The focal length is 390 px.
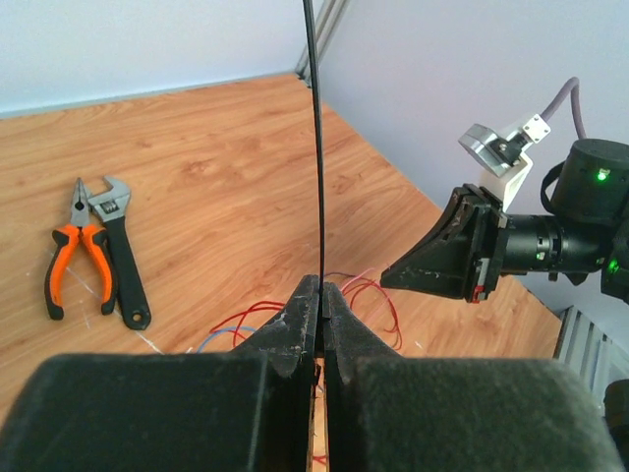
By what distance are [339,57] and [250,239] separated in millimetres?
513

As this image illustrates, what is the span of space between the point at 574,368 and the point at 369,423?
0.737 metres

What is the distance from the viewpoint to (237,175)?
1.801 feet

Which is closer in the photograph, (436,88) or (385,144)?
(436,88)

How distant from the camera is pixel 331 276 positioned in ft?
1.668

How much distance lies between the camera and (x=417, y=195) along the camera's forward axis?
72.3 cm

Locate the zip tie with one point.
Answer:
(319, 148)

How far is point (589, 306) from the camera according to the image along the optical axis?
2.341ft

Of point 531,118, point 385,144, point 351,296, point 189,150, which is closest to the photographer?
point 531,118

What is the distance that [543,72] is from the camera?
1.984 feet

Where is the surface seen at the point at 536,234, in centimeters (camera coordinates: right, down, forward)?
(19.6, -0.5, 34.6)

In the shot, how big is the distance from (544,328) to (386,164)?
0.400m

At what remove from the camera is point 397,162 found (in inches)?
32.20

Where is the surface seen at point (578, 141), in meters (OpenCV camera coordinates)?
(0.228, -0.087, 0.335)

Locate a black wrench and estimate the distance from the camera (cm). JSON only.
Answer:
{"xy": [120, 250], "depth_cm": 39.5}

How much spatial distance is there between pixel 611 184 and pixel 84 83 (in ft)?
2.013

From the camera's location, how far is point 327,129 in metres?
0.729

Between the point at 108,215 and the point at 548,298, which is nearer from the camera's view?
the point at 108,215

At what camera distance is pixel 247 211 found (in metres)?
0.514
